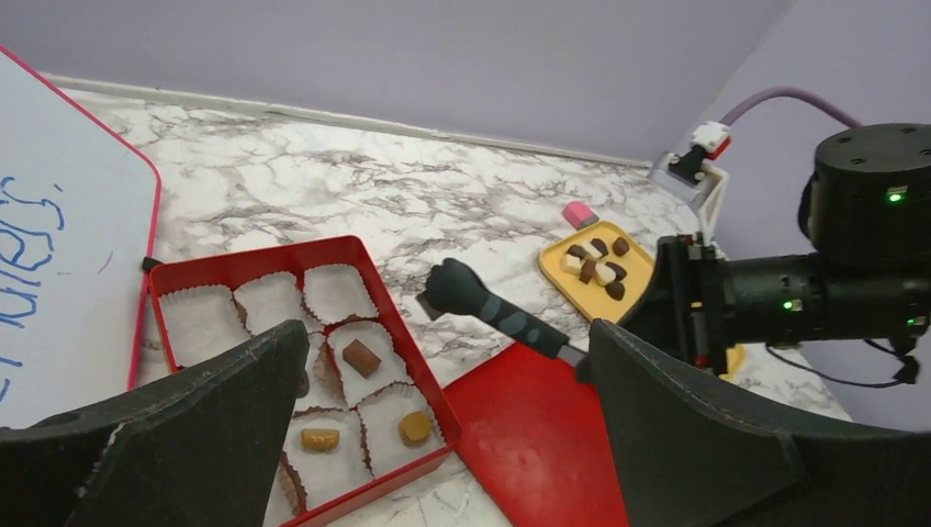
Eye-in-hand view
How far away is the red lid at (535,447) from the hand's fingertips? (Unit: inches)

15.5 in

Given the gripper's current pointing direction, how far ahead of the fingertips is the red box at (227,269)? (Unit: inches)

8.5 in

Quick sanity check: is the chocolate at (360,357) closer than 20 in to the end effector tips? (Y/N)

Y

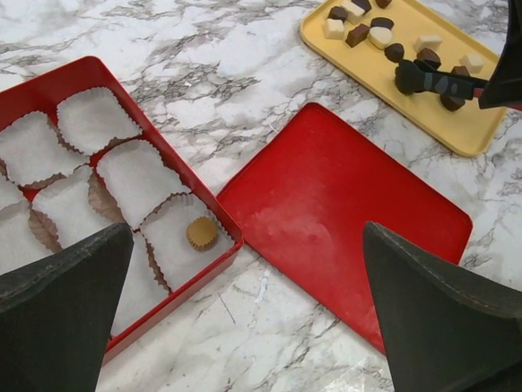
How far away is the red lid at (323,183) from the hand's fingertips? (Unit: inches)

12.2 in

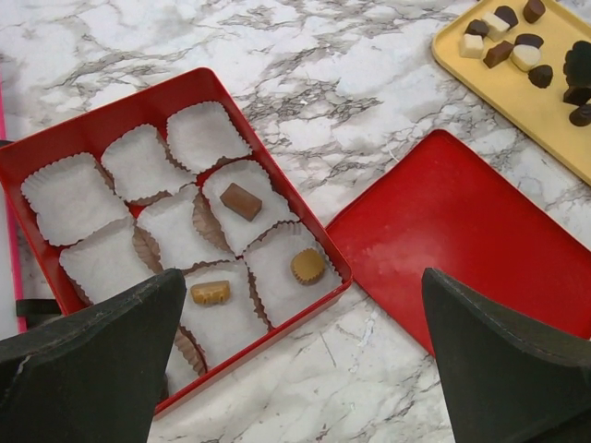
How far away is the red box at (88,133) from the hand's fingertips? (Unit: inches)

12.4 in

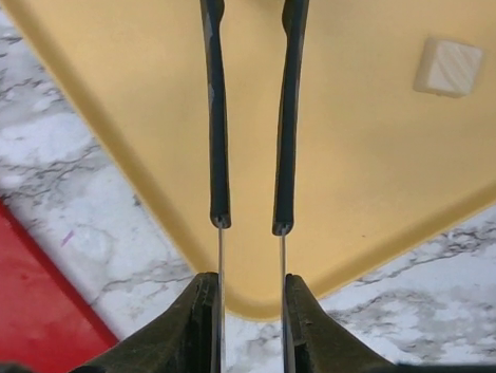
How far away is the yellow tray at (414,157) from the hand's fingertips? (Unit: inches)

5.9 in

